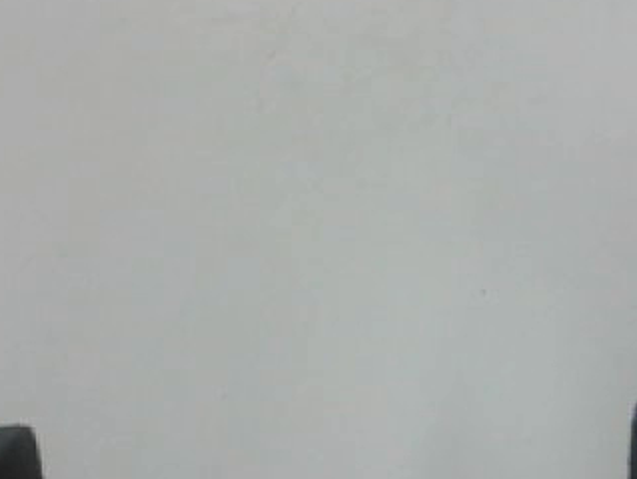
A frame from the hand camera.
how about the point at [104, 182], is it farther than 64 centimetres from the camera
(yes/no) No.
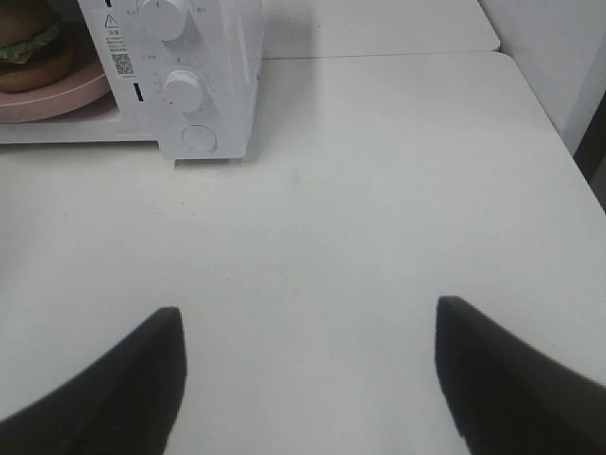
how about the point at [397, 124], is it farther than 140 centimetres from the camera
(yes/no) No.
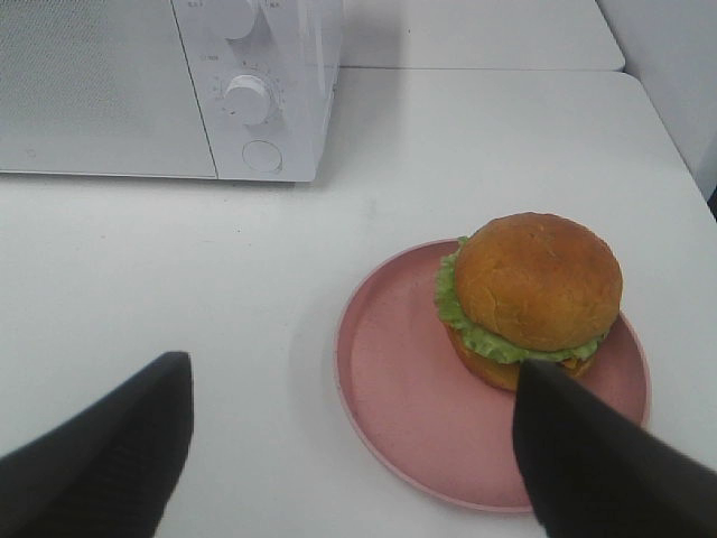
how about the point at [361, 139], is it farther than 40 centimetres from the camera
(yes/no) Yes.
